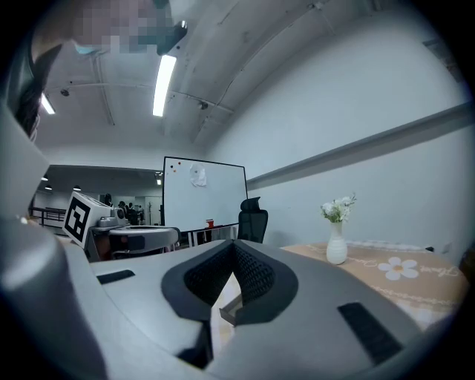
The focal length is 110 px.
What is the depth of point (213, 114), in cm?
221.1
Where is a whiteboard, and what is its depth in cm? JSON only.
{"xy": [188, 205], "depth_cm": 124.9}
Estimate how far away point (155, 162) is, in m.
2.584
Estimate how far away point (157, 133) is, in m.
2.685
